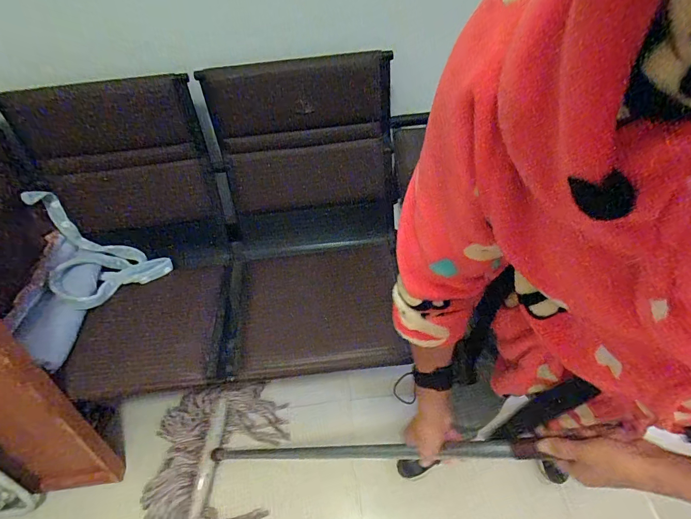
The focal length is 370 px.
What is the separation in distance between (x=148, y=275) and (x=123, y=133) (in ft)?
1.55

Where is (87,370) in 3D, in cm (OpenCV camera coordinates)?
(-76.6, 32.8, 108.6)

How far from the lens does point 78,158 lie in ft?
3.79

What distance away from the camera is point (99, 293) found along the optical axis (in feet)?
4.00

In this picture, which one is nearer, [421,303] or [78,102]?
[421,303]

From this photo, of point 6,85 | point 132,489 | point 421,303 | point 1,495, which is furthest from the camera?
point 132,489

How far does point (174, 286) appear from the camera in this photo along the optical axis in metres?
1.33

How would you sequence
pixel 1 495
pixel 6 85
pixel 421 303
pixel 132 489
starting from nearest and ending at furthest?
pixel 421 303 < pixel 6 85 < pixel 1 495 < pixel 132 489

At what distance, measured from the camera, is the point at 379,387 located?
1.38 meters

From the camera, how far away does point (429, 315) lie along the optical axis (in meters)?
0.44

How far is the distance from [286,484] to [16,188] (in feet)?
4.25

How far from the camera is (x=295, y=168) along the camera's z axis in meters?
1.25

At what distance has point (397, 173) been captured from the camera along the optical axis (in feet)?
4.28

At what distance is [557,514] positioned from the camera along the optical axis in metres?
1.25

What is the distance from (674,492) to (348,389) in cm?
110.6

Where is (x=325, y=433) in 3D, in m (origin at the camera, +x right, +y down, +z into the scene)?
(-0.073, 0.618, 1.303)

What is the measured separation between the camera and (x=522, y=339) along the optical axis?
1.436 feet

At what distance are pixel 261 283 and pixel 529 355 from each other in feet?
3.26

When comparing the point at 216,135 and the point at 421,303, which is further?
the point at 216,135

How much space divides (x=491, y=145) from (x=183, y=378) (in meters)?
1.11

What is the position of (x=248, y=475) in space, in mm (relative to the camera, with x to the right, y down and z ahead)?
(-325, 718, 1219)

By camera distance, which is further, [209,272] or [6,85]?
[209,272]

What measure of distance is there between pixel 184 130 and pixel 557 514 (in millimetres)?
1768
